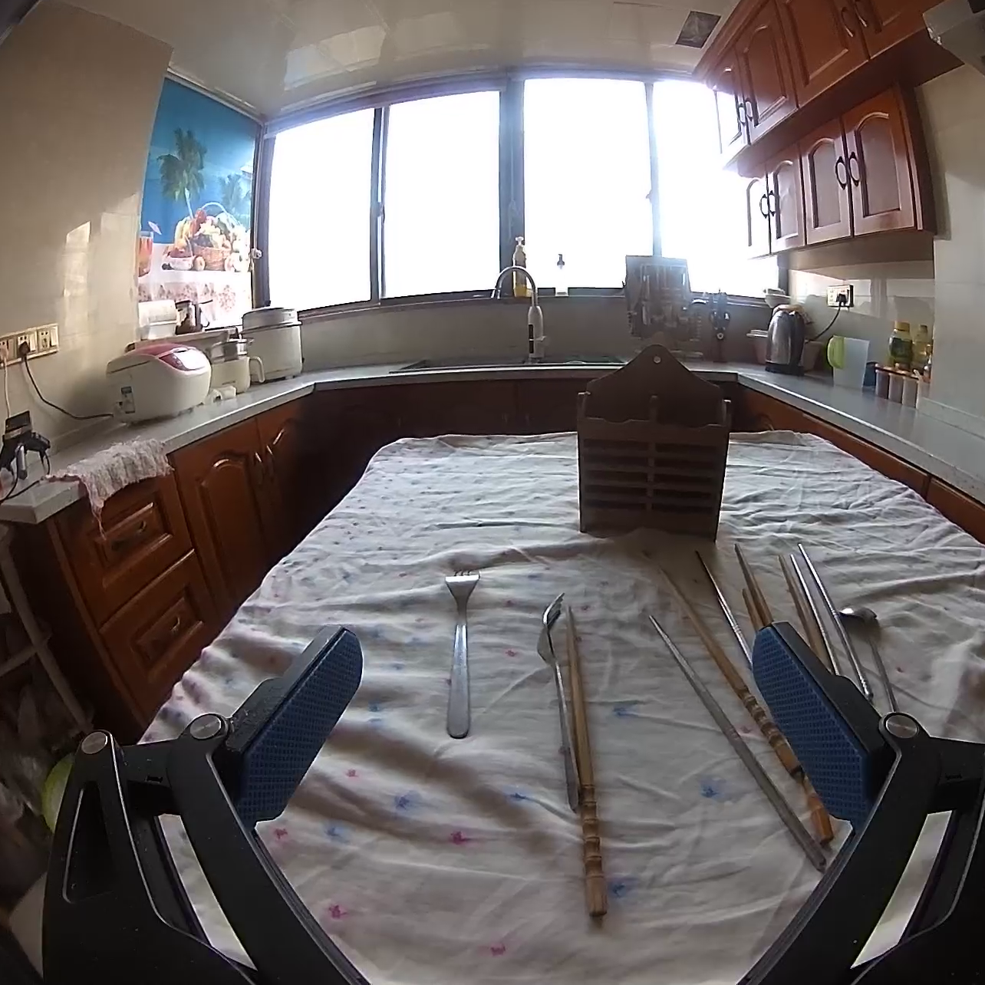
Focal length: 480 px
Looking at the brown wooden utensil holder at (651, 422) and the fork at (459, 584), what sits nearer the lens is the fork.
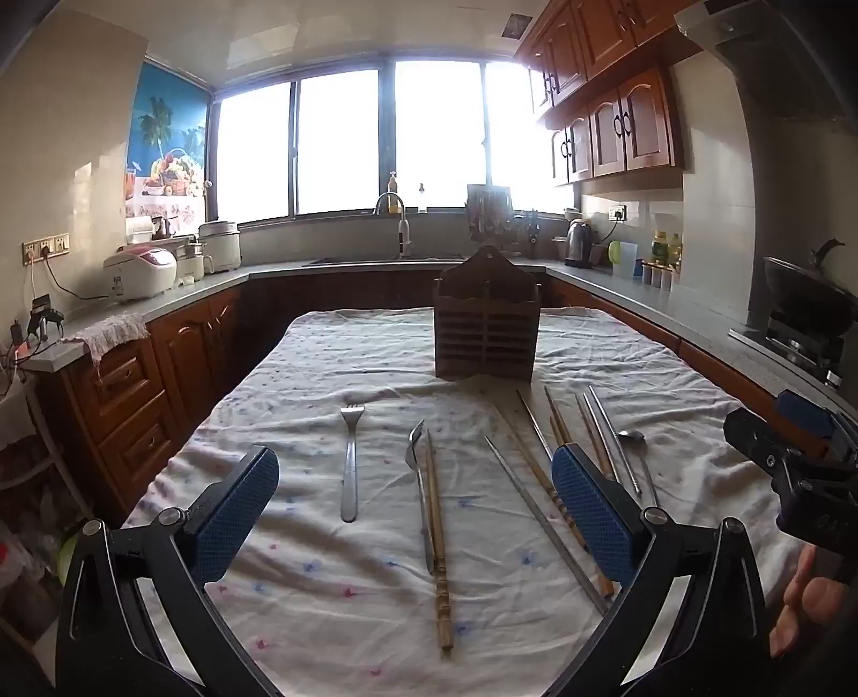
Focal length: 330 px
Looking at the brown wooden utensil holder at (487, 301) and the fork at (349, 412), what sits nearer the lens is the fork.
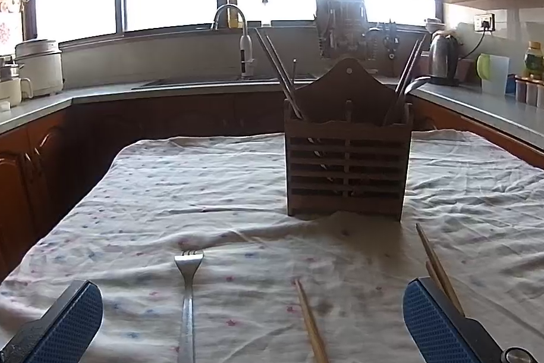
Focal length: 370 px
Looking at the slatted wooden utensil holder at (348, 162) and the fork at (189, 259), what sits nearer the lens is the fork.
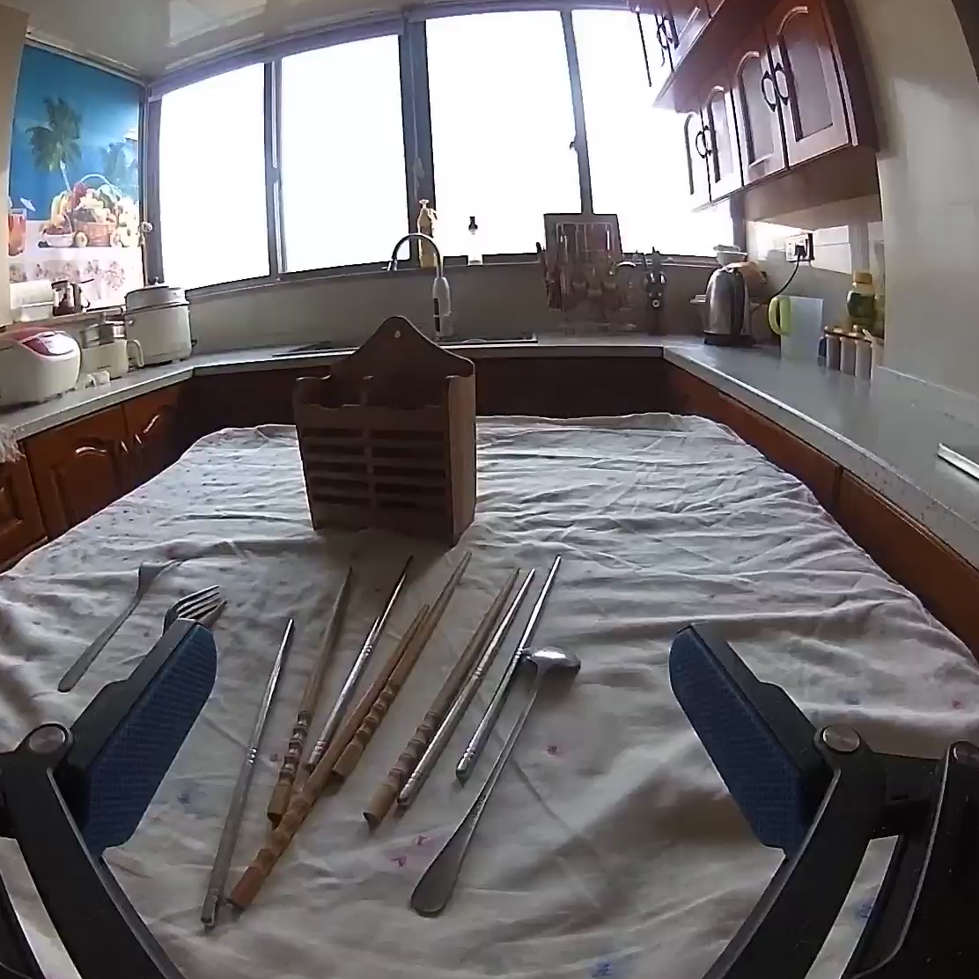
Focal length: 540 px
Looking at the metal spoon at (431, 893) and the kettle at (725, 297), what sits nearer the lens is the metal spoon.
